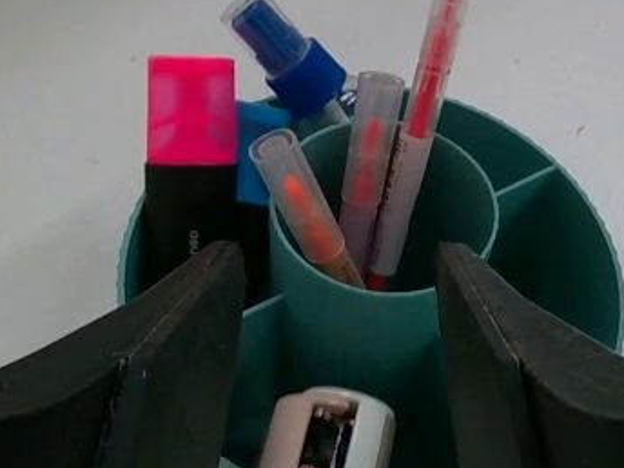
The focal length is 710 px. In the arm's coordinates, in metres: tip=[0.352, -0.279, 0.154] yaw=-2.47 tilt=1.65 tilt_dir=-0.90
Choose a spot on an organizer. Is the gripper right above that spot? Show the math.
Organizer: at (302, 334)
Where the gripper would land: (330, 373)
Gap right in the image: about -0.009 m
Gap up in the image: about 0.015 m
Image right, in the arm's axes = (cos(yaw), sin(yaw)) = (cos(-2.47), sin(-2.47)) = (-0.783, -0.622)
Image up, in the arm's axes = (-sin(yaw), cos(yaw)) = (0.622, -0.783)
Move = gap right * image right + gap up * image up = -0.009 * (-0.783, -0.622) + 0.015 * (0.622, -0.783) = (0.016, -0.006) m
Target = tip + move = (0.352, -0.279) + (0.016, -0.006) = (0.368, -0.285) m
Length of the move = sqrt(0.016^2 + (-0.006)^2) = 0.017 m
Lined up (within 0.02 m)? 0.017 < 0.02, so yes
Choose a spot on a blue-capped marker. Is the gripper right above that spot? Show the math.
Blue-capped marker: at (302, 71)
Where the gripper would land: (330, 373)
Gap right in the image: about -0.012 m
Gap up in the image: about 0.089 m
Image right, in the arm's axes = (cos(yaw), sin(yaw)) = (cos(-2.47), sin(-2.47)) = (-0.783, -0.622)
Image up, in the arm's axes = (-sin(yaw), cos(yaw)) = (0.622, -0.783)
Move = gap right * image right + gap up * image up = -0.012 * (-0.783, -0.622) + 0.089 * (0.622, -0.783) = (0.065, -0.062) m
Target = tip + move = (0.352, -0.279) + (0.065, -0.062) = (0.417, -0.341) m
Length of the move = sqrt(0.065^2 + (-0.062)^2) = 0.090 m
Lined up (within 0.02 m)? 0.090 >= 0.02, so no
